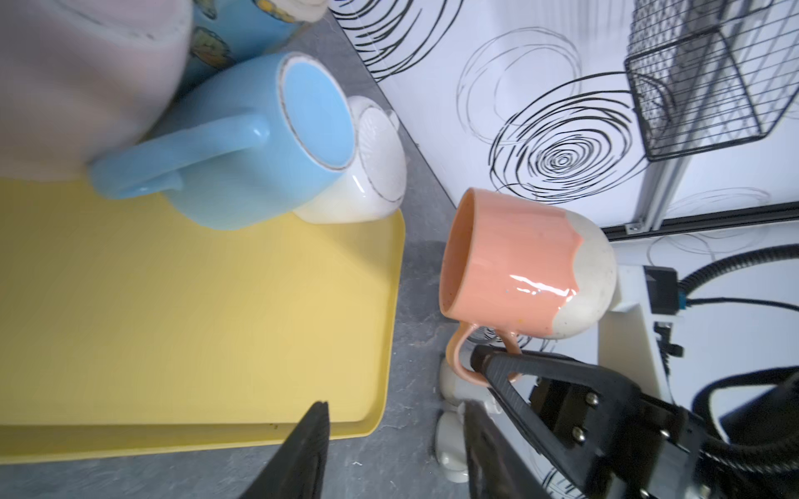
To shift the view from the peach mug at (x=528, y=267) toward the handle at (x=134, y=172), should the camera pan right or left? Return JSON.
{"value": "left"}
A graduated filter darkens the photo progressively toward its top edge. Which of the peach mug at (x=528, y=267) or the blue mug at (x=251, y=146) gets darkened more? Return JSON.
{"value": "the blue mug"}
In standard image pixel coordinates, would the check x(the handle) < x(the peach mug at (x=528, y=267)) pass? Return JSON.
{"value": "yes"}
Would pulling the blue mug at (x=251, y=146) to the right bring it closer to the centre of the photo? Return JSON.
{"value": "yes"}
